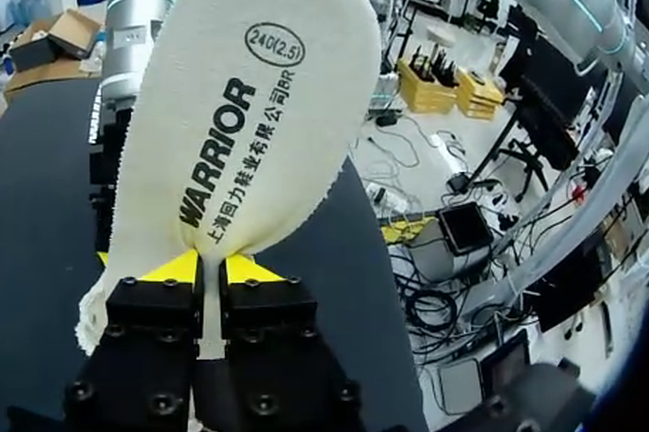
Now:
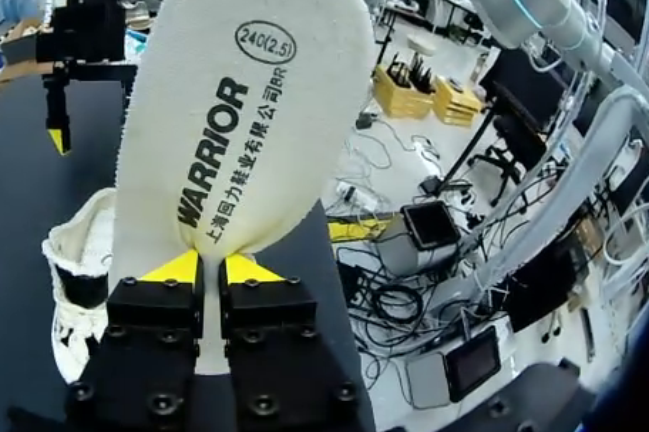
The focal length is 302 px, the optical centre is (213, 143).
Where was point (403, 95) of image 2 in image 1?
[427, 90]
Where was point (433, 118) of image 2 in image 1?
[456, 112]
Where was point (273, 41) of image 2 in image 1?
moved
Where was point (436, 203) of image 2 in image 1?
[469, 205]
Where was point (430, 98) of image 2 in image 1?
[453, 92]
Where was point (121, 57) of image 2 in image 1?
hidden
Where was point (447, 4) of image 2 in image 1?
out of view
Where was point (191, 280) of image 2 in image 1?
on the gripper
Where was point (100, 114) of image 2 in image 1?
hidden
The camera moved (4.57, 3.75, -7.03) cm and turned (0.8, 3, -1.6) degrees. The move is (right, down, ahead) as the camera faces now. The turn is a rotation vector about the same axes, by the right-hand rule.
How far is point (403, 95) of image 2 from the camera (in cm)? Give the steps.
In image 1: (427, 90)
Lens distortion: too large to triangulate
Depth by eye ≈ 188.0 cm
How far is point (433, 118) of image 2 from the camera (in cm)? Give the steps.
In image 1: (456, 112)
Lens distortion: too large to triangulate
Depth by eye ≈ 207.4 cm
